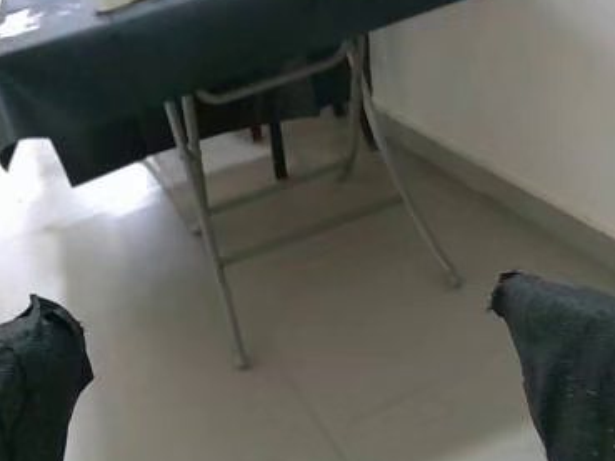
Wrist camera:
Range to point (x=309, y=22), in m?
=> 0.807 m from the camera.
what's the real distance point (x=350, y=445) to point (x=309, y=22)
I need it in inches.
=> Estimated: 24.8 in.
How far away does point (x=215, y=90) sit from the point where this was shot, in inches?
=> Roughly 47.5 in.
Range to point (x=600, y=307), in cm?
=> Point (x=600, y=307) sits about 8.7 cm away.
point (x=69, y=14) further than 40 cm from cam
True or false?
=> true
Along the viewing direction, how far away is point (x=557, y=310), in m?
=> Point (x=557, y=310) sits about 0.094 m away.
